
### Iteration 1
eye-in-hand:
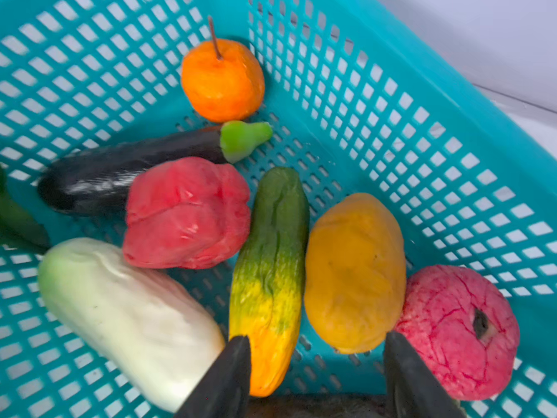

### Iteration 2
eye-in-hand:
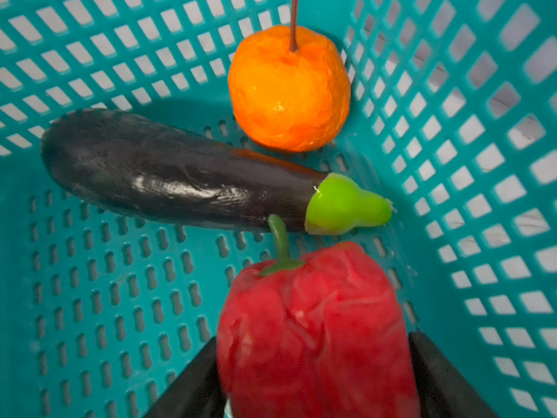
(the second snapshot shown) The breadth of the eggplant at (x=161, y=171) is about 36 millimeters.
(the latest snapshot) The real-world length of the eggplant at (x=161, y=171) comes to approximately 140 millimeters.
